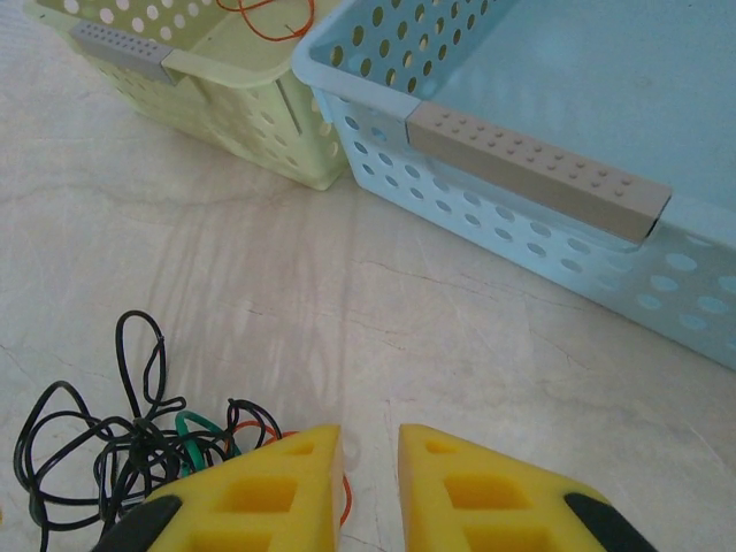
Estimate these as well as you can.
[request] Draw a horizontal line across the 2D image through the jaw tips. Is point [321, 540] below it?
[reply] Yes
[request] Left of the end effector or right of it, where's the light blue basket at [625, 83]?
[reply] Right
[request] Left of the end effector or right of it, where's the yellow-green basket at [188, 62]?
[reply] Left
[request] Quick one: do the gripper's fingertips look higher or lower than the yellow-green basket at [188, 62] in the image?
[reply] Lower
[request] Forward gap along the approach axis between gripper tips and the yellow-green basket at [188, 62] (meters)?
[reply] 0.148 meters
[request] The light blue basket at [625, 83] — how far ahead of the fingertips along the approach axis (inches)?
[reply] 7.7 inches
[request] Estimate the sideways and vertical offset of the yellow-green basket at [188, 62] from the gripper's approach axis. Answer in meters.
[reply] Left: 0.078 meters, up: 0.070 meters
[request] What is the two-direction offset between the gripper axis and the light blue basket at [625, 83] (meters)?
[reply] Right: 0.139 meters, up: 0.060 meters
